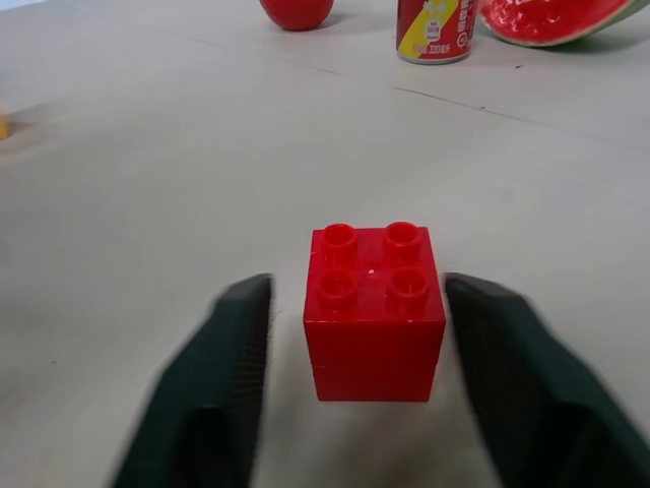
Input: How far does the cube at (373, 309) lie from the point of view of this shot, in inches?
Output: 3.5 in
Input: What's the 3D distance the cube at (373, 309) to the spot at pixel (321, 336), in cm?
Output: 1.3 cm
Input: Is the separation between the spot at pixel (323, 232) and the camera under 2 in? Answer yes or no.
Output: no
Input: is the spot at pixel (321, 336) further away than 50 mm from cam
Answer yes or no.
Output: yes
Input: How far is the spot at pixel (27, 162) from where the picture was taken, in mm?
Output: 227 mm
